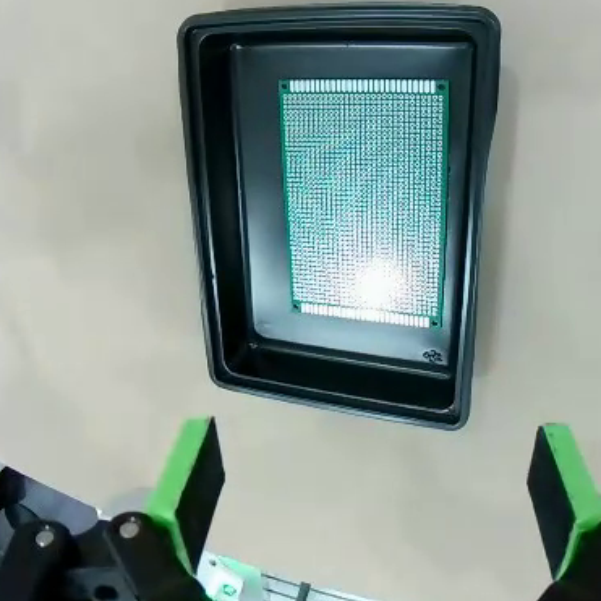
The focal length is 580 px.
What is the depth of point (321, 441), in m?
0.34
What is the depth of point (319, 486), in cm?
35.0
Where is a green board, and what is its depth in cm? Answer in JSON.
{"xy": [362, 140], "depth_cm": 26.1}
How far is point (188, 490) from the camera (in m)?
0.11
